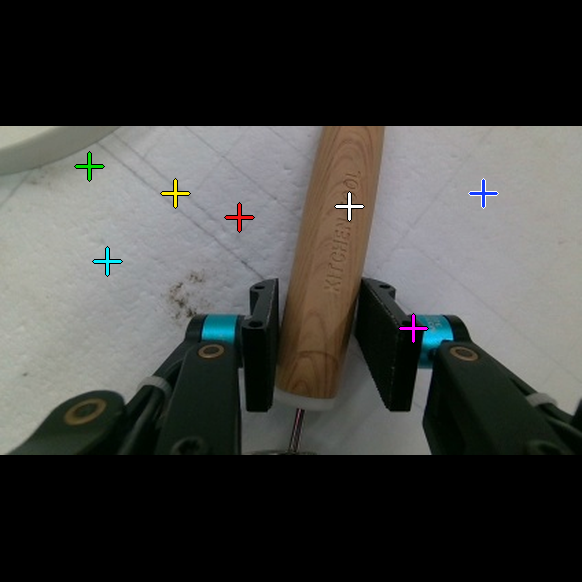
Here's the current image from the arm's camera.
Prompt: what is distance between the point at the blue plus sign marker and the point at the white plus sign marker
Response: 65 mm

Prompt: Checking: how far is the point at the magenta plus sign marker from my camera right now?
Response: 67 mm

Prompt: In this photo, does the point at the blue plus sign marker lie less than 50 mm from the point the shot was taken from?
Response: nope

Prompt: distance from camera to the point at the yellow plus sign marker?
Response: 113 mm

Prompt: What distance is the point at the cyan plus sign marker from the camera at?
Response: 113 mm

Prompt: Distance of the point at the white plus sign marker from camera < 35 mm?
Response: nope

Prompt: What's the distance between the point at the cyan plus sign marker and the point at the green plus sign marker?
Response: 37 mm

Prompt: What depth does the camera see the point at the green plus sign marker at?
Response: 114 mm

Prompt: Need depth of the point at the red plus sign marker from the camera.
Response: 113 mm

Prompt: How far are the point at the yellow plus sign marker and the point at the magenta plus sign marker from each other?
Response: 97 mm

